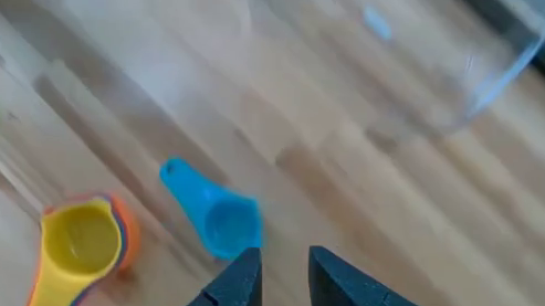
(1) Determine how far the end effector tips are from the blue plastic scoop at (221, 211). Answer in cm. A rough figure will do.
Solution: 26
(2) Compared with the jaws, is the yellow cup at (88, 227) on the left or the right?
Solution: left
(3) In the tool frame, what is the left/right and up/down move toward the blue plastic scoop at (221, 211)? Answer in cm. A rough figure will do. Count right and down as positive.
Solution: (-5, 8)
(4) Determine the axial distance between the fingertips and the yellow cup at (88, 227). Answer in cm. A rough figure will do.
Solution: 22
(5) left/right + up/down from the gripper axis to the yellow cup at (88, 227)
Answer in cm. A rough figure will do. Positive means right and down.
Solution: (-18, 9)
